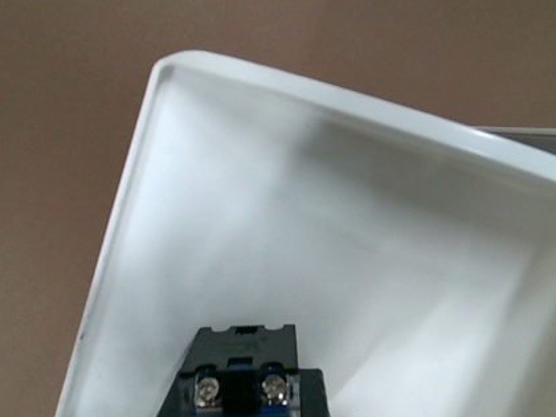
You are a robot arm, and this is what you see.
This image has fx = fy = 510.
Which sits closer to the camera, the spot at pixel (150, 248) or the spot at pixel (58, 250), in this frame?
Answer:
spot at pixel (150, 248)
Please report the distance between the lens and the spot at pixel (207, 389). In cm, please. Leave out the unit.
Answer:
12.3
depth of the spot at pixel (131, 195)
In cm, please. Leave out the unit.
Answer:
13.9
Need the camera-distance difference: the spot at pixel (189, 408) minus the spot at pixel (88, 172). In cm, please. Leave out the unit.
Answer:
-22.3
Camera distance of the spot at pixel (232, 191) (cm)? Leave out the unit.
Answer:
15.8
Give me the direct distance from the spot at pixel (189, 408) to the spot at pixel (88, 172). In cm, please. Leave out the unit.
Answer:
25.8
